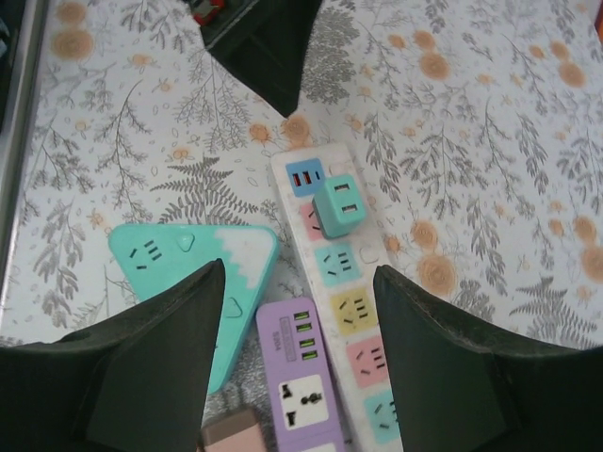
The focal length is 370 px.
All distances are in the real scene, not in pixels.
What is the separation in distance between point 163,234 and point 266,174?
0.391 ft

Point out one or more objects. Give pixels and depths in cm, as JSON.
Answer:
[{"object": "white power strip", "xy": [367, 249], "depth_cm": 33.0}, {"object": "teal plug", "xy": [336, 206], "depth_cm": 28.7}]

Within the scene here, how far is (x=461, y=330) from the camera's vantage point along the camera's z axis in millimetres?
80

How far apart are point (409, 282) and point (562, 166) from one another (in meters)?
0.433

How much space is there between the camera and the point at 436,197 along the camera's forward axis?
1.300 ft

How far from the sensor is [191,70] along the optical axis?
1.287ft

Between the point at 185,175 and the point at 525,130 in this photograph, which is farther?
the point at 525,130

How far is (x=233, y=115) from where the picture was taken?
38.4cm

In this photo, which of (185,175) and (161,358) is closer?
(161,358)

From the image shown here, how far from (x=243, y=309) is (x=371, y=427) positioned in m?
0.135

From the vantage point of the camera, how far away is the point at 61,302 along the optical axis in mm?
300

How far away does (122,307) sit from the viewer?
0.308 meters

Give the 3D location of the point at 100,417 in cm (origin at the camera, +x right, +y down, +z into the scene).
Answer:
(-3.5, 3.3, 6.3)

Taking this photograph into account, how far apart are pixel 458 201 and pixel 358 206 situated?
6.52 inches

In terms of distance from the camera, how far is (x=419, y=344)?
0.298 feet

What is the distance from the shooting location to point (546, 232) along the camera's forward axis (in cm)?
40.8

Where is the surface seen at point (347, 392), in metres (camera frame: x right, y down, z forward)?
(0.034, 0.131, 0.288)
